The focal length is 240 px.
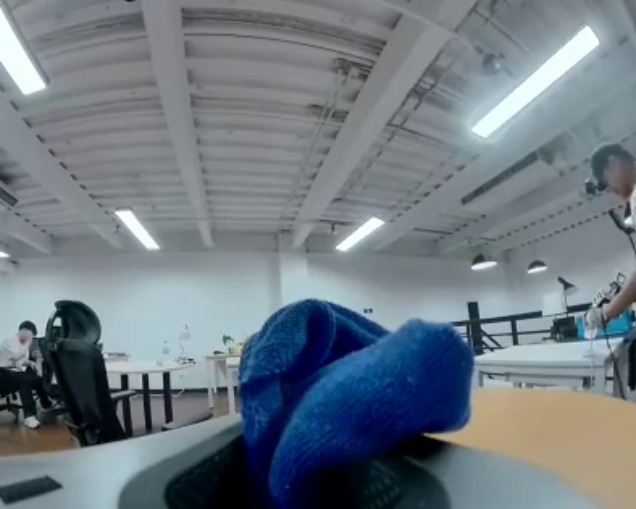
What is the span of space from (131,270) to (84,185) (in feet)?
4.892

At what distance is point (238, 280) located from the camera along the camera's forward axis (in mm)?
3655

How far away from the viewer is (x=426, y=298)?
4498 millimetres

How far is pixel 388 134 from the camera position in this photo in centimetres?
241.4

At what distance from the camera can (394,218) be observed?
13.532 ft

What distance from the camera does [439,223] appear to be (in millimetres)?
4175

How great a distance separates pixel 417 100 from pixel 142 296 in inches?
166.35

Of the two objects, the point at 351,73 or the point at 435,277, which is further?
the point at 435,277

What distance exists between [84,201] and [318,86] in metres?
3.100

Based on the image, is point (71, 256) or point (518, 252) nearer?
point (71, 256)

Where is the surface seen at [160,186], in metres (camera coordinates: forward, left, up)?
(2.703, 1.944, 0.907)

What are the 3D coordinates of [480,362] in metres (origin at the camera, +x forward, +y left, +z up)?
(1.231, -0.975, -0.604)

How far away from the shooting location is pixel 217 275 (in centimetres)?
358.5

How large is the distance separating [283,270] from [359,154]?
2191 millimetres

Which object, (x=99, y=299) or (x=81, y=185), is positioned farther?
(x=99, y=299)

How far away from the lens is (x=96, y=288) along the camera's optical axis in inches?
115.60

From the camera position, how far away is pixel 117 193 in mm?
2579

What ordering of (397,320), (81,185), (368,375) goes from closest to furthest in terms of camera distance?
(368,375)
(81,185)
(397,320)

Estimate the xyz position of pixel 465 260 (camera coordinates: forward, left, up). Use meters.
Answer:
(4.846, -3.124, -0.071)

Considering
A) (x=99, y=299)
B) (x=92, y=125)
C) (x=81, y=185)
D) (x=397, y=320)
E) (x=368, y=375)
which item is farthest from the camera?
(x=397, y=320)

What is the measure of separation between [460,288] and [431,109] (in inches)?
146.12

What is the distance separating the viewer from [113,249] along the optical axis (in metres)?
3.205

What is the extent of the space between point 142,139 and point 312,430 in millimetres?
2844
